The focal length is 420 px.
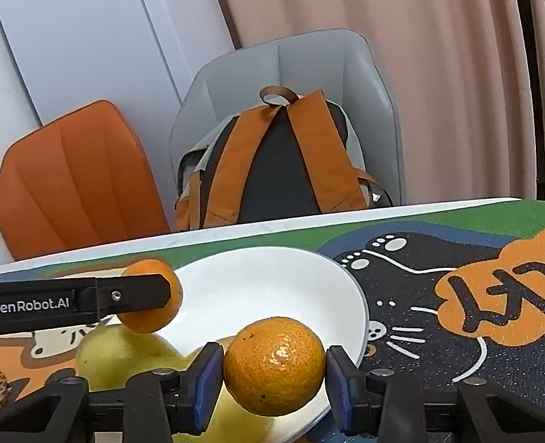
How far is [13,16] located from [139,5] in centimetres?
44.2

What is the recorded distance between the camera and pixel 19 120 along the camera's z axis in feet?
3.694

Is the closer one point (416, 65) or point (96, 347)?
point (96, 347)

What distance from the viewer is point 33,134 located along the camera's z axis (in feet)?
3.579

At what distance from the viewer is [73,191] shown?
1.099 metres

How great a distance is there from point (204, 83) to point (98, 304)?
77.9 centimetres

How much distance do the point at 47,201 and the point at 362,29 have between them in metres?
1.116

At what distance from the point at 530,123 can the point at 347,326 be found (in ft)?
4.527

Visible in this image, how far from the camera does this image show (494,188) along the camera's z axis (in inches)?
57.13

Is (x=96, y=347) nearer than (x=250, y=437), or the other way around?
(x=250, y=437)

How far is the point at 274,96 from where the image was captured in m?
0.729

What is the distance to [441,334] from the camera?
10.45 inches

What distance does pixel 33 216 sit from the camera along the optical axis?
41.77 inches

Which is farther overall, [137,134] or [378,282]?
[137,134]

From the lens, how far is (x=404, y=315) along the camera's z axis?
0.959ft

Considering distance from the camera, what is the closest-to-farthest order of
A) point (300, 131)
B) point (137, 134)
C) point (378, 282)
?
point (378, 282) < point (300, 131) < point (137, 134)

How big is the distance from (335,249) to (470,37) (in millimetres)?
1211

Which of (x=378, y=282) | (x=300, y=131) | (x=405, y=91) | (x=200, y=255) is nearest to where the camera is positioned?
(x=378, y=282)

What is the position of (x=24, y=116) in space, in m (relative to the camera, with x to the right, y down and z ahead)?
(-0.778, -0.343, 1.151)

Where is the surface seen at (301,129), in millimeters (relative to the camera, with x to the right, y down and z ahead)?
(47, -154, 700)

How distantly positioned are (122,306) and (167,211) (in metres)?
0.984

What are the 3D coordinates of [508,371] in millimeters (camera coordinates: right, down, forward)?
(144, 89, 219)

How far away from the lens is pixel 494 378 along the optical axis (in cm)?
22.0
